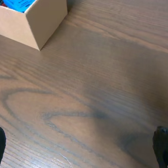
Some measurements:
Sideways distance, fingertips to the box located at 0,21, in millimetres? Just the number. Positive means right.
-162

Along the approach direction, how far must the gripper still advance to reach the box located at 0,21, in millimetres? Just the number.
261

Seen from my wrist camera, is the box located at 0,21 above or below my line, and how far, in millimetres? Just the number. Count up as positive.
+59

